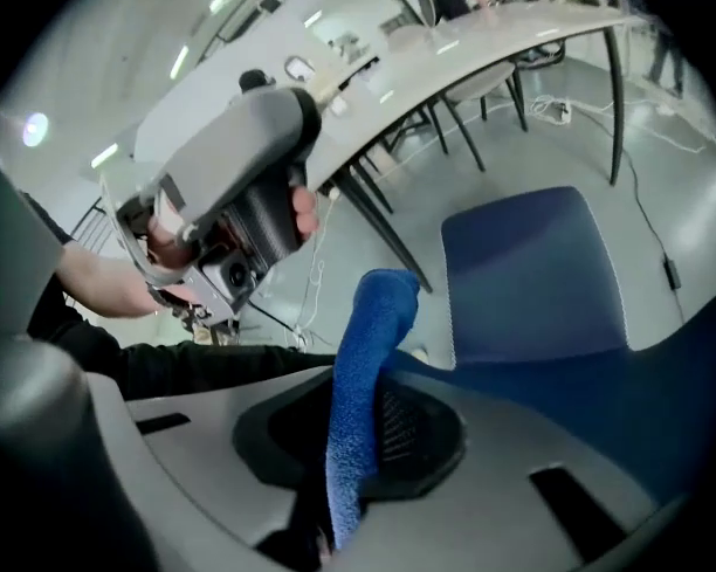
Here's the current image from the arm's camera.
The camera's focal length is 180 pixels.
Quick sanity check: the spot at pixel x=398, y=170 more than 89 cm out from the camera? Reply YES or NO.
YES

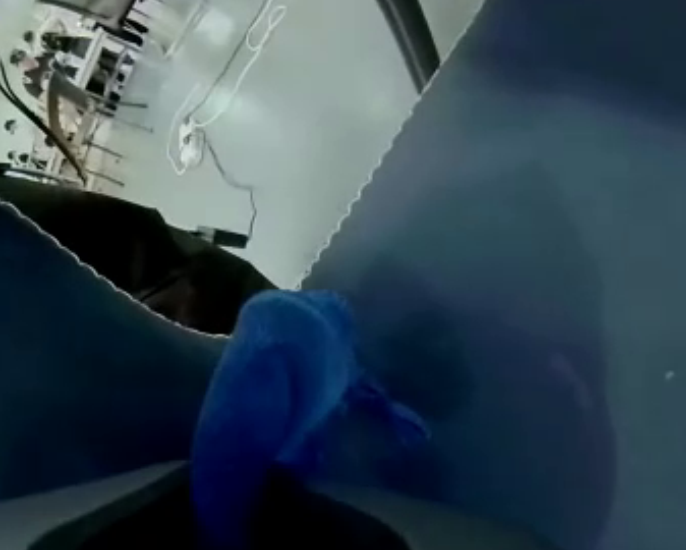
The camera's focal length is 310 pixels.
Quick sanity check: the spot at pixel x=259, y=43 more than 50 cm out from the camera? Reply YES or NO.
YES

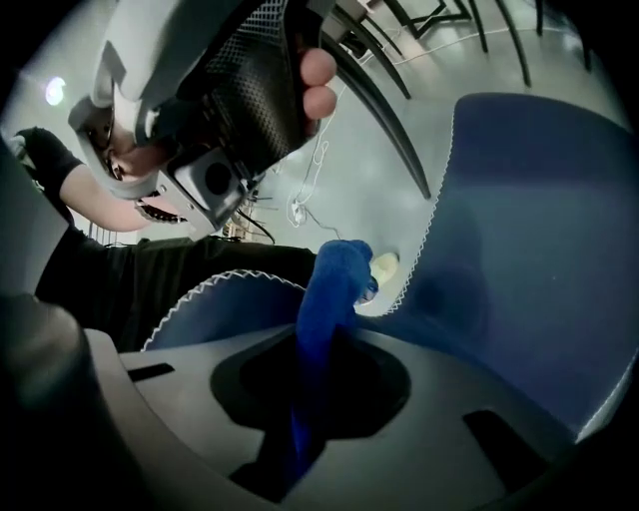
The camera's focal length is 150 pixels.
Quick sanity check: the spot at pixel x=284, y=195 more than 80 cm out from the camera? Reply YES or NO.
YES

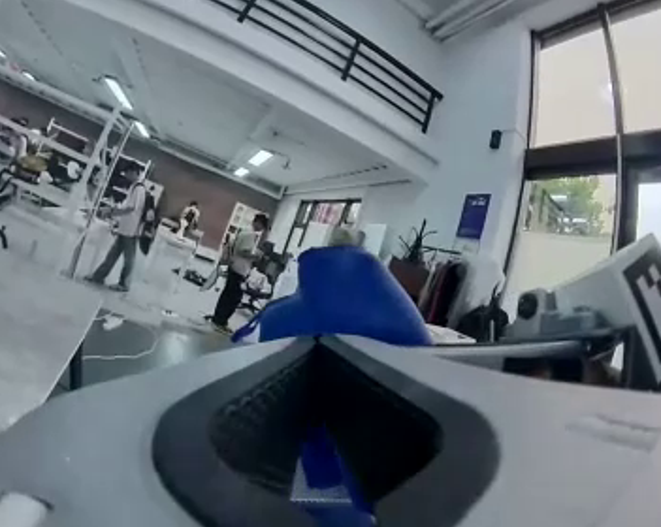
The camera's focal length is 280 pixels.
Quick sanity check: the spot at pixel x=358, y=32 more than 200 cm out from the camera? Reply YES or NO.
YES

